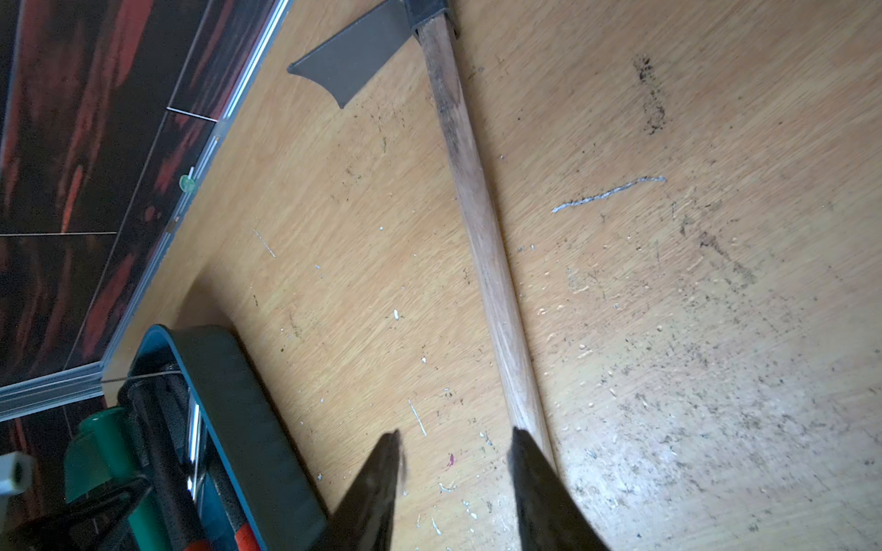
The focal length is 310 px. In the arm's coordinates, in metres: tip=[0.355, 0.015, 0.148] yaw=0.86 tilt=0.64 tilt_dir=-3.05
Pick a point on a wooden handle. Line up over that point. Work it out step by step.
Wooden handle: at (483, 229)
Where the gripper would land: (448, 449)
Error right in the image ≈ -0.035 m (measured parallel to the ground, though from here the point appears right of the landing spot)
Error up in the image ≈ 0.074 m
Image right, in the arm's axes = (cos(yaw), sin(yaw)) = (cos(0.86), sin(0.86)) = (0.652, 0.758)
Image up, in the arm's axes = (-sin(yaw), cos(yaw)) = (-0.758, 0.652)
Move = error right × image right + error up × image up = -0.035 × (0.652, 0.758) + 0.074 × (-0.758, 0.652) = (-0.079, 0.022) m
Goal = tip + move = (0.355, 0.015) + (-0.079, 0.022) = (0.276, 0.037) m
Length of the move = √((-0.079)² + 0.022²) = 0.082 m
Lined up to begin with (within 0.02 m)? 0.082 ≥ 0.02, so no
